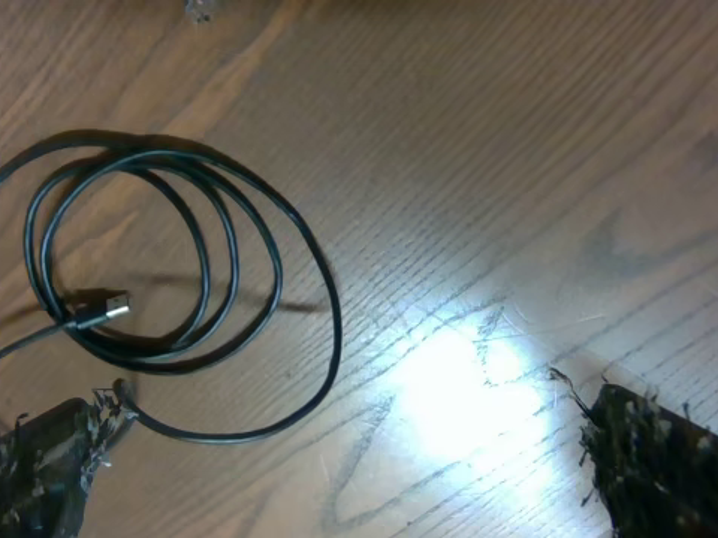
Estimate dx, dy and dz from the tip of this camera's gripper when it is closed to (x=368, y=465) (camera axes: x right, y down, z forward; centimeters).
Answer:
(1.1, 9.0, 21.2)

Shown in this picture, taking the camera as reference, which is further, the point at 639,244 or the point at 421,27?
the point at 639,244

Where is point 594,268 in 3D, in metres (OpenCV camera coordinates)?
(0.127, 0.000, 0.270)

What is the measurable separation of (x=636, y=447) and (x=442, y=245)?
0.20 metres

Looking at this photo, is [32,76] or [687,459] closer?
[687,459]

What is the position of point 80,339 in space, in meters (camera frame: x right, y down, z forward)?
(-0.169, 0.043, 0.284)

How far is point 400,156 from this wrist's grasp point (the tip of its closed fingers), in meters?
0.19

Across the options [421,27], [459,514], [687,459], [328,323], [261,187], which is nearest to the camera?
[687,459]

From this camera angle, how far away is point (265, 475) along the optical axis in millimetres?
311

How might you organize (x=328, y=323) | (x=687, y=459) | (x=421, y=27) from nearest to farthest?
(x=687, y=459)
(x=421, y=27)
(x=328, y=323)

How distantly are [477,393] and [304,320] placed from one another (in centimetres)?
11.1

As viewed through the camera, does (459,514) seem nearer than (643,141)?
No

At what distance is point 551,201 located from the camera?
261 millimetres

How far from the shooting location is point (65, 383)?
0.972ft

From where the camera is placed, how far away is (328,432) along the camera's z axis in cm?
30.1

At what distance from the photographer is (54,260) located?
0.28 meters

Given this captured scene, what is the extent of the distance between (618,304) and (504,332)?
6.3cm

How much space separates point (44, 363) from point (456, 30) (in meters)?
0.31

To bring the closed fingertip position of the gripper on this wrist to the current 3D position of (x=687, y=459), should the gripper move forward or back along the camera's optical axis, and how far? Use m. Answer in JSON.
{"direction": "back", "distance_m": 0.026}

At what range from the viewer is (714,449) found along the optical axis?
7.1 centimetres

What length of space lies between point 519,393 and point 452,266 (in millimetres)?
88

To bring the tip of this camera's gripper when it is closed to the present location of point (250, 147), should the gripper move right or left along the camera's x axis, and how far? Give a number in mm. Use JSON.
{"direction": "left", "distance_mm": 53}

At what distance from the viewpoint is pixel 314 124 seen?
0.829ft

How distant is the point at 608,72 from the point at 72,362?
13.49 inches

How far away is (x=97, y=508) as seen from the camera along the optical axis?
0.32 m

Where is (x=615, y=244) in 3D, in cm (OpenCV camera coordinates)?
(13.7, -1.3, 26.6)

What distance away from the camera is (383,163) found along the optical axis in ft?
0.84
